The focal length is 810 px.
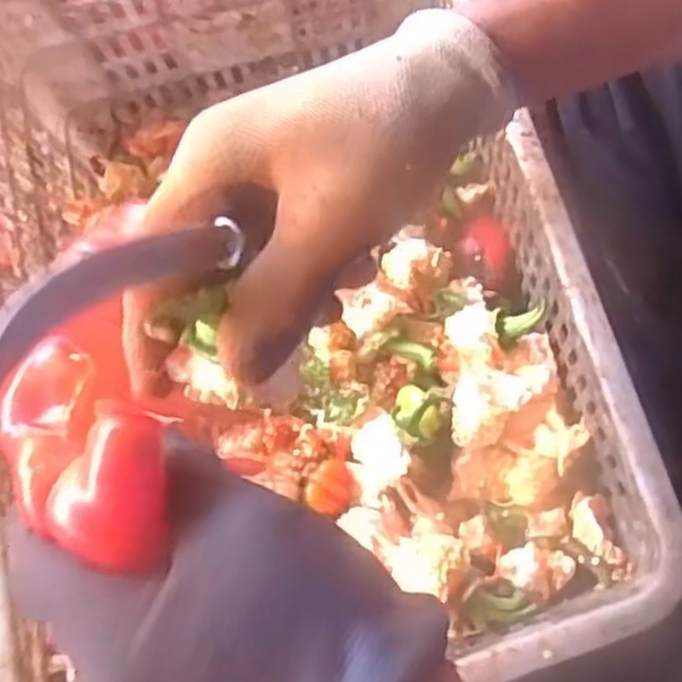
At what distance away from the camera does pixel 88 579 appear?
0.912ft

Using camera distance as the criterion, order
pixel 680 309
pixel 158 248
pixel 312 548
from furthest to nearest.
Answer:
1. pixel 680 309
2. pixel 312 548
3. pixel 158 248

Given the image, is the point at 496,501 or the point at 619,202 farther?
the point at 496,501

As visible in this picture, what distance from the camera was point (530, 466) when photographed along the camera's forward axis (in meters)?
0.522

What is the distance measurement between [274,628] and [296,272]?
0.109 meters

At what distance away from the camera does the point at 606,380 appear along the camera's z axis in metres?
0.436

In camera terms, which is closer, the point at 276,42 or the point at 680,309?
the point at 680,309

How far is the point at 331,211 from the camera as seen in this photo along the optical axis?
0.875 ft

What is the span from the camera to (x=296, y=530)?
28.7 centimetres

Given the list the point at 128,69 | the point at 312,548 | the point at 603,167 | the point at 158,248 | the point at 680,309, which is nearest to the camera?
the point at 158,248

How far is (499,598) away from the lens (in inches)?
19.01

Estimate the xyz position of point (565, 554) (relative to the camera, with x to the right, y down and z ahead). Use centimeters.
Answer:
(14.0, 13.0, 50.0)

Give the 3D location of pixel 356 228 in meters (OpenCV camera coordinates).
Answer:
(0.006, -0.038, 0.269)

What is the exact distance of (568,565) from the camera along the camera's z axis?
0.494 metres

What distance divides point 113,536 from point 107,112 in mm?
533

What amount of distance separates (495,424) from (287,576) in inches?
10.75

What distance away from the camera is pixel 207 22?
2.159 ft

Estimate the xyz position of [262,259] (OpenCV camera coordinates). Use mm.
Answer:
(-25, -27, 273)

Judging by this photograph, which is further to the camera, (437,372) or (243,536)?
(437,372)

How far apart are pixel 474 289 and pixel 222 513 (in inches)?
13.17

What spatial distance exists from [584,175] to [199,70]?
0.388 meters

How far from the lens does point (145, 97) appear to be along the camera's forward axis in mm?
723

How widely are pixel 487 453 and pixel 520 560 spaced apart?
0.075 metres
